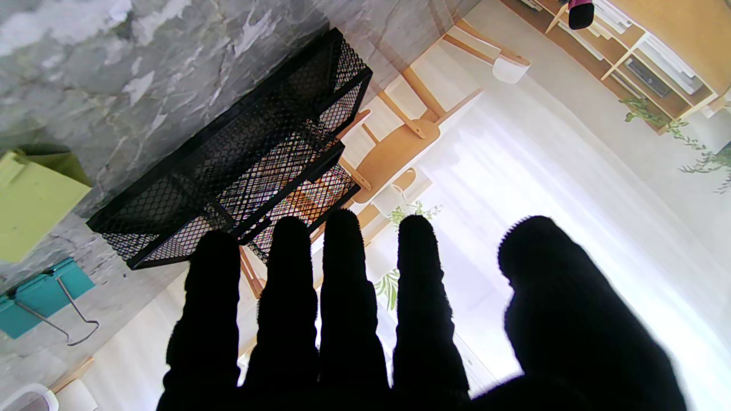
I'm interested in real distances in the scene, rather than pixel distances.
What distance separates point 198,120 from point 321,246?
355 millimetres

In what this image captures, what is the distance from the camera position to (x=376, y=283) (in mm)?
495

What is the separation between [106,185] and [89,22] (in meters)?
0.107

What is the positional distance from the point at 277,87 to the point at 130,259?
0.142 meters

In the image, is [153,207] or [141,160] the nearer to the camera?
[141,160]

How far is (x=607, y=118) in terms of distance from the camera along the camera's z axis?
0.462m

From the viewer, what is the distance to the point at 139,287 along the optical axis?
16.21 inches

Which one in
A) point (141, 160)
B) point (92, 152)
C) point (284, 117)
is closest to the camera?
point (92, 152)

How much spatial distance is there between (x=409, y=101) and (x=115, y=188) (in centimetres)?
43.1

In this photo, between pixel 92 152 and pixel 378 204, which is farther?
pixel 378 204

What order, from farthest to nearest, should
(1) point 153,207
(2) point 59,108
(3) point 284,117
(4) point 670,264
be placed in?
(4) point 670,264
(3) point 284,117
(1) point 153,207
(2) point 59,108

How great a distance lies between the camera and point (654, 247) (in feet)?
1.440

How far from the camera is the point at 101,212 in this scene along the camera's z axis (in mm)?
188

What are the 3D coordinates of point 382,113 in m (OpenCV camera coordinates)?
(0.040, -0.156, 0.515)

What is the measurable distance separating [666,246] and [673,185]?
90 millimetres

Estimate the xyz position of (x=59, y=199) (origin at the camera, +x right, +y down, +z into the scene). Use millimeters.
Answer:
(-125, -4, 128)

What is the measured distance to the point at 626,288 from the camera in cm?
44.0

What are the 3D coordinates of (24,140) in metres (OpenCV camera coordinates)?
(-0.124, -0.025, 0.114)

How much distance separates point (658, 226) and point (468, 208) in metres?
0.267

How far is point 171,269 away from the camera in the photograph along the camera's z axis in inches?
18.12

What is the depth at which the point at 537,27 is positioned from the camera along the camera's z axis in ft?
1.620

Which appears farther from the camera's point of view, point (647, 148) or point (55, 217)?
point (647, 148)

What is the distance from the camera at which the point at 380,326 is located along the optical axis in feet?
1.609
